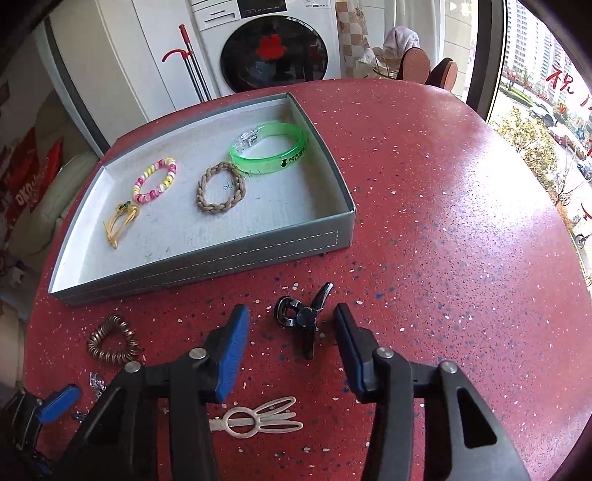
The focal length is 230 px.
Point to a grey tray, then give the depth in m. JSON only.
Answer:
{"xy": [207, 266], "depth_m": 0.135}

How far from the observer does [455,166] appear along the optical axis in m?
0.178

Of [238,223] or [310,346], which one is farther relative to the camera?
[238,223]

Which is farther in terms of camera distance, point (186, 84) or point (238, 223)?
point (186, 84)

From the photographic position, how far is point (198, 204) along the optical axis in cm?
17.8

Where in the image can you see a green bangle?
(270, 145)

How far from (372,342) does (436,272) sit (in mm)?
83

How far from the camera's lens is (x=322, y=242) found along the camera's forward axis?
0.135 meters

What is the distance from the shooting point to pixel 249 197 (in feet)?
0.591

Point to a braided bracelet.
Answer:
[221,187]

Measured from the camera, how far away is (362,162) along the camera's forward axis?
0.627 ft

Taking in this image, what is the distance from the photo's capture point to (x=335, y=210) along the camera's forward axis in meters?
0.153

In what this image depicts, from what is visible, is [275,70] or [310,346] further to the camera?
[275,70]

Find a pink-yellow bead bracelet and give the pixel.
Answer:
[155,180]

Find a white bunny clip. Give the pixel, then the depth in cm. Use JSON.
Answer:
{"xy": [255, 418], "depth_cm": 9.8}

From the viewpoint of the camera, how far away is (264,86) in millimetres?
879

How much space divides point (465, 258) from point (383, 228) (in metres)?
0.069

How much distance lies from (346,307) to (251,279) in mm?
67

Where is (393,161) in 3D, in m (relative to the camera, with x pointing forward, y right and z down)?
(0.188, 0.099, -0.086)

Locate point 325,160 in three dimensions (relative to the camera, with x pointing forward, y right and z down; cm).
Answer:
(15.9, 2.6, -6.9)

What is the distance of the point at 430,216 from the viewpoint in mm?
152

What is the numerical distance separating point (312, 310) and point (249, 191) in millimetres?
117
